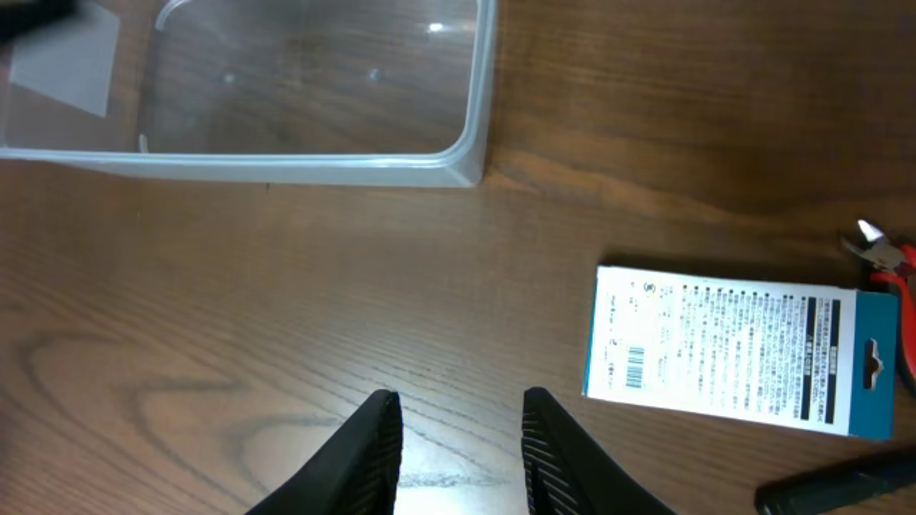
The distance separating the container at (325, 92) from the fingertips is 30.8 cm.
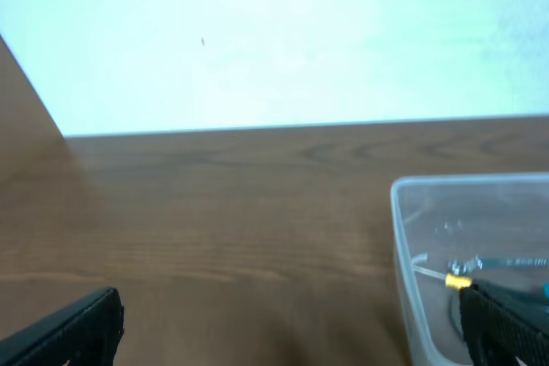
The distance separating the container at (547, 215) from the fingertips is 39.1 cm.
